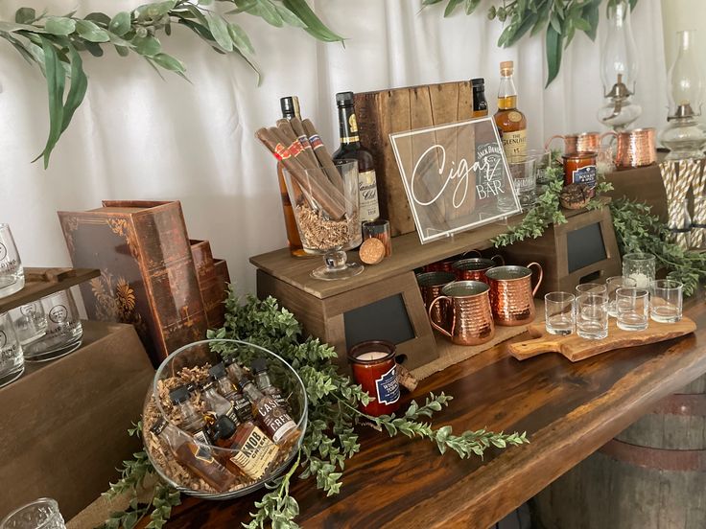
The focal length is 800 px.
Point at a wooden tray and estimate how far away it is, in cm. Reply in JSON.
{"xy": [596, 346], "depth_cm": 144.9}
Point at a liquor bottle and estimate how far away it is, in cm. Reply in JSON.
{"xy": [285, 195], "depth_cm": 155.4}
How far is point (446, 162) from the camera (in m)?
1.54
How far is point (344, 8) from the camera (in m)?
1.67
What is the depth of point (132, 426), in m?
1.26
